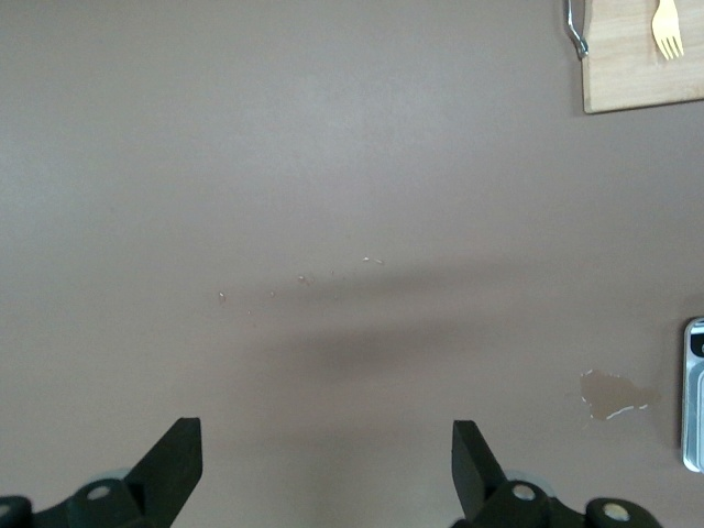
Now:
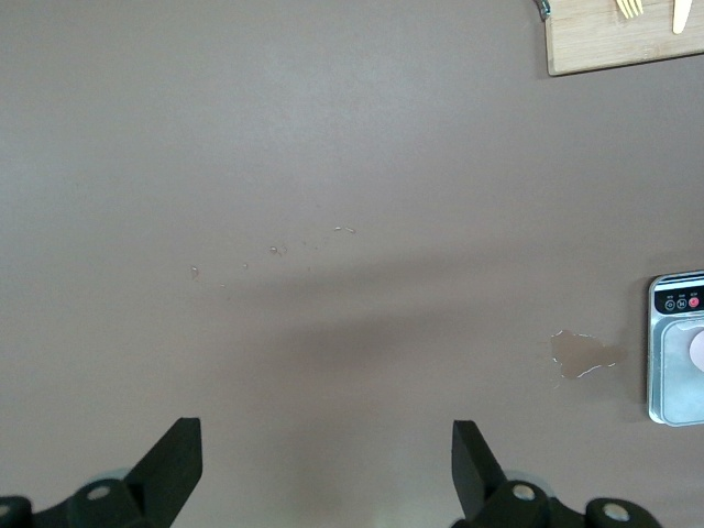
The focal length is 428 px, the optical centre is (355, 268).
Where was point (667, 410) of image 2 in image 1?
[702, 458]
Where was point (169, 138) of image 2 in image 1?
[203, 165]
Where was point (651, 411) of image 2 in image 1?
[686, 458]
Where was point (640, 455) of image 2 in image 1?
[674, 504]
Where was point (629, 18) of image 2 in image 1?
[669, 58]
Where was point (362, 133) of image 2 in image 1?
[394, 166]
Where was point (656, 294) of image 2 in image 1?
[692, 336]
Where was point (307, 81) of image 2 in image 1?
[342, 114]
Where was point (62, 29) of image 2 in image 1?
[106, 59]
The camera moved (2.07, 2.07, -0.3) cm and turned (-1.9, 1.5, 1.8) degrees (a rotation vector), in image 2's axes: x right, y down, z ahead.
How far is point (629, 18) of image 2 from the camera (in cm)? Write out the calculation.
In image 1: (669, 58)
Lens distortion: small
Without the rotation = (669, 58) rotated by (1.9, -1.5, -1.8) degrees = (650, 35)
Parallax in x = 650 − 629 = 21 px
Pixels from centre = 650 − 355 = 295 px
Depth = (focal length × move right − pixels from centre × move ahead) ÷ parallax = (428 × 2.07 − 295 × (-0.3)) ÷ 21 = (885.96 − (-88.5)) ÷ 21 = 974.46 ÷ 21 = 46.4 cm
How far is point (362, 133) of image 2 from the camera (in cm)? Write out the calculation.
In image 1: (394, 166)
Lens distortion: small
Without the rotation = (394, 166) rotated by (1.9, -1.5, -1.8) degrees = (380, 150)
Parallax in x = 380 − 362 = 18 px
Pixels from centre = 380 − 355 = 25 px
Depth = (focal length × move right − pixels from centre × move ahead) ÷ parallax = (428 × 2.07 − 25 × (-0.3)) ÷ 18 = (885.96 − (-7.5)) ÷ 18 = 893.46 ÷ 18 = 49.6 cm
